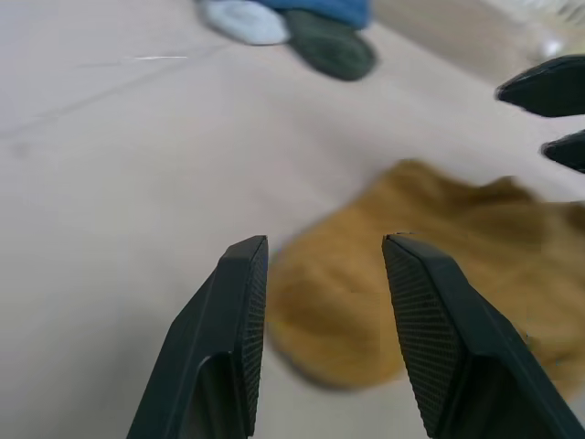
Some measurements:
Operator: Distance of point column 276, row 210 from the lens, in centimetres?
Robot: Approximately 18.1 cm.
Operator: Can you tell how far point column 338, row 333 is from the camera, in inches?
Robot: Approximately 5.3 in.
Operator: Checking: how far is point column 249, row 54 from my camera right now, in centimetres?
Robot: Approximately 26.8 cm.
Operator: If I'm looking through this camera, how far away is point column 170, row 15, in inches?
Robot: Approximately 10.7 in.
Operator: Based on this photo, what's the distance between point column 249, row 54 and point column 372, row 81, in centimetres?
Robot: Approximately 10.1 cm.
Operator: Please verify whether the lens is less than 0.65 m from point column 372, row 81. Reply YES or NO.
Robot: YES.
